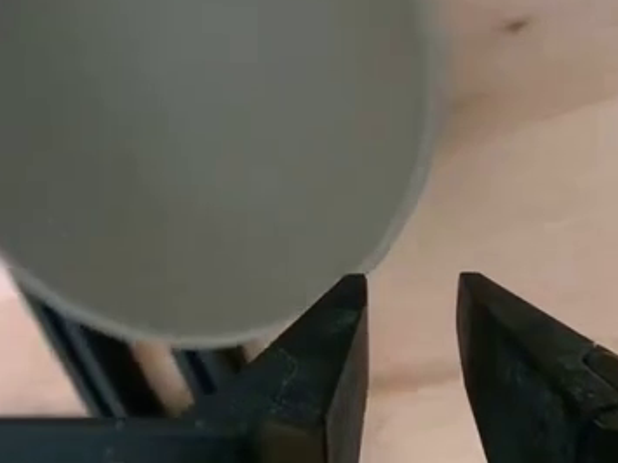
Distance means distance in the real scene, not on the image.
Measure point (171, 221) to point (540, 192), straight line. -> 12.7 centimeters.
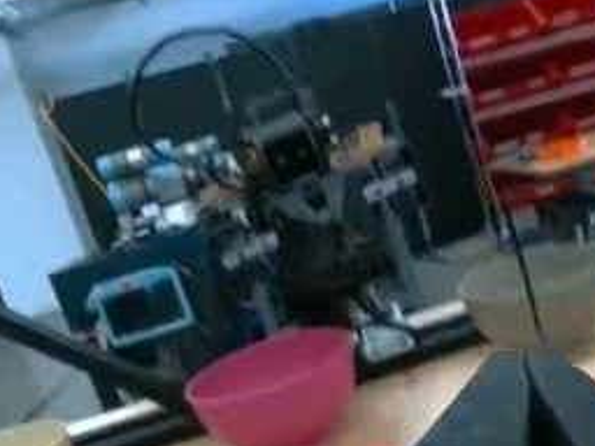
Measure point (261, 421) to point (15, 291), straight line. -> 426.0 centimeters.
